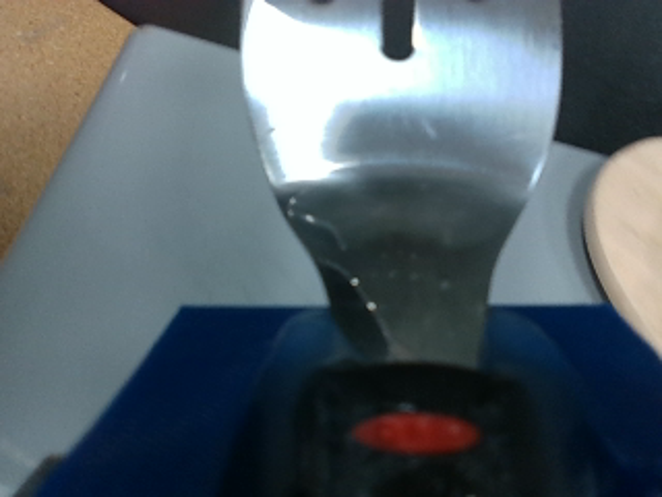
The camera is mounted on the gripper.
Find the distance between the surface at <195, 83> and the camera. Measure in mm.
Roughly 247 millimetres
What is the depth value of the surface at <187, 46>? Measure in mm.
Roughly 256 millimetres
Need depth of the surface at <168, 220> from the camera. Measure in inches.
Roughly 8.5 inches
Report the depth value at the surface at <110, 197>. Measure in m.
Roughly 0.216 metres
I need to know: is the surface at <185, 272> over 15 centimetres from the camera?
Yes
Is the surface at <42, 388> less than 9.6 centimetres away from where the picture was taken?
No
